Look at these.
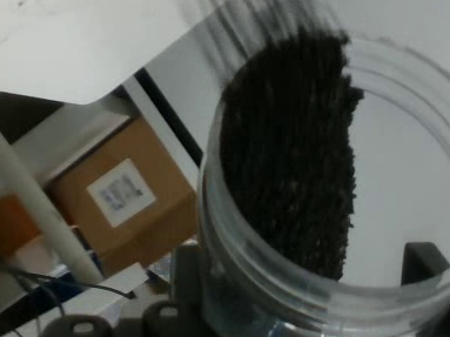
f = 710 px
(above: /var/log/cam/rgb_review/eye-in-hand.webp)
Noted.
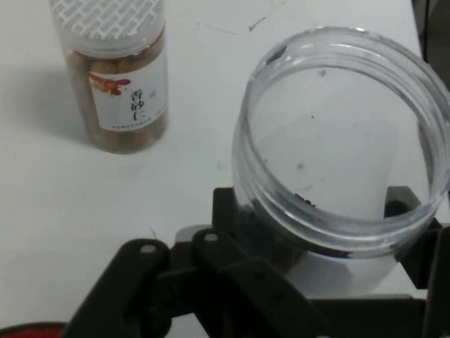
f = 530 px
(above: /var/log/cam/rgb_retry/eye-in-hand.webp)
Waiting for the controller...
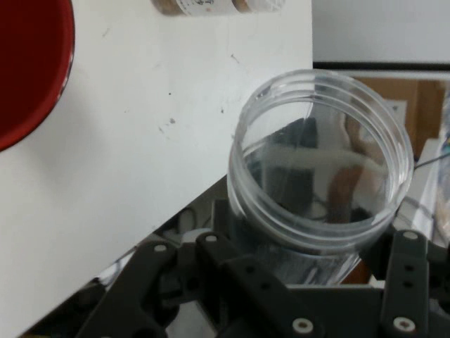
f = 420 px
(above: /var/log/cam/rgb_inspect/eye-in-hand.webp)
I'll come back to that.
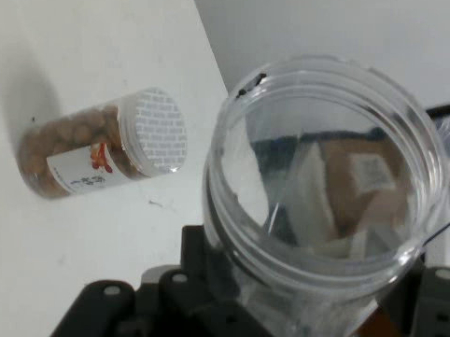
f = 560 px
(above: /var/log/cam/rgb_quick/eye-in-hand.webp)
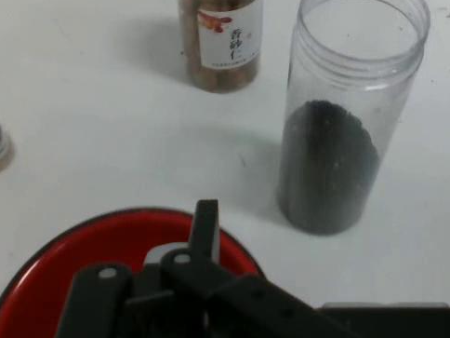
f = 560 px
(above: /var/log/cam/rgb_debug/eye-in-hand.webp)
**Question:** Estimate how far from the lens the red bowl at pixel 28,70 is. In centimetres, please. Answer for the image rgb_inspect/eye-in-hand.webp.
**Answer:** 27.3

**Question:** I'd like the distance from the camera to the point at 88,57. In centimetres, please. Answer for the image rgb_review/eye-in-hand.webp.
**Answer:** 65.2

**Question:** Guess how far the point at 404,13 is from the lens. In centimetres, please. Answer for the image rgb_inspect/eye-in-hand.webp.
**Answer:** 82.9

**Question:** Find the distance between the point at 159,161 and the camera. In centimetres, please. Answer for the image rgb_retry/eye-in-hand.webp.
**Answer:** 38.4

